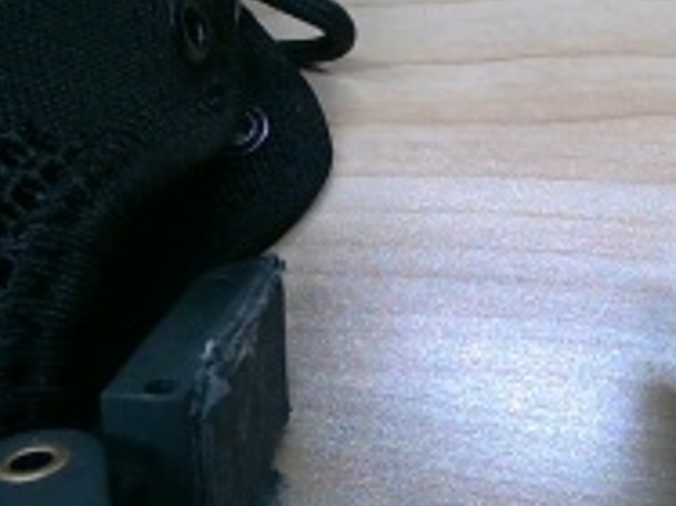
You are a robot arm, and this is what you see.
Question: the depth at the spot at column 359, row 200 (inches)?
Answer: 5.2 inches or so.

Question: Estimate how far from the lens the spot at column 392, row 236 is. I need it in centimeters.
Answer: Somewhere near 12.7 centimeters.

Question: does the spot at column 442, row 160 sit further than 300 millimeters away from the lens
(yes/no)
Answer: no

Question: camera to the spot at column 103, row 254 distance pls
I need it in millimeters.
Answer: 81 millimeters from the camera.

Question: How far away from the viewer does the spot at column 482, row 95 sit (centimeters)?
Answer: Roughly 13.9 centimeters.

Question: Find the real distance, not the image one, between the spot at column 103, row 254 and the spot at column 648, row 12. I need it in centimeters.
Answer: ~11.3 centimeters

